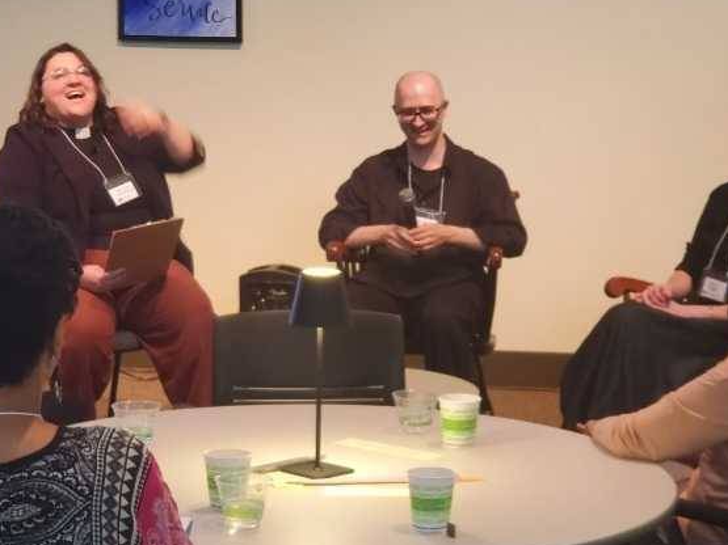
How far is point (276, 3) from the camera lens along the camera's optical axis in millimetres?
5999

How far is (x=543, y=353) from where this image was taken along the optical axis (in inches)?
245

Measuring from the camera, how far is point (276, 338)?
11.1ft

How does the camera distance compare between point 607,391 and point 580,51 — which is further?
point 580,51

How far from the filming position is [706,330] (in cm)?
432

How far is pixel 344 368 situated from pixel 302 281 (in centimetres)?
105

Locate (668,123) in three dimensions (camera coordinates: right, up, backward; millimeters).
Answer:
(1388, 682, -6038)

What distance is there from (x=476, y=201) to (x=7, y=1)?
2.51m

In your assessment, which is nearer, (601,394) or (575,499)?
(575,499)

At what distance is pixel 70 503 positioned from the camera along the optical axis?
1.58 metres

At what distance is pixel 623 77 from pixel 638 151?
0.34 m

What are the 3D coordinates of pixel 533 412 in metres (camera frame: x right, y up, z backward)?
(0.72, -0.59, -5.66)

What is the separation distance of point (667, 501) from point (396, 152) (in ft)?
9.88

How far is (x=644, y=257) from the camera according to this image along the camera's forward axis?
613 cm

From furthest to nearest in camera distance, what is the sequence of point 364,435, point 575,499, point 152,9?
1. point 152,9
2. point 364,435
3. point 575,499

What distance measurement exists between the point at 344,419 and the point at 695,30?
3.72m

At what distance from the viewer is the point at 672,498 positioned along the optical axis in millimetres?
2295

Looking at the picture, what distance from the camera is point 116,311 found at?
4309 mm

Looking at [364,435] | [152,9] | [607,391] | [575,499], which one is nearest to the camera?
[575,499]

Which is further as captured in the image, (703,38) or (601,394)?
(703,38)

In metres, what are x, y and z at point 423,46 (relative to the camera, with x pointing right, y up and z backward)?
(0.27, 1.04, -6.01)

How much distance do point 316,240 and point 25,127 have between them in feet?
6.45

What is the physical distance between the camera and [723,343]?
4329mm
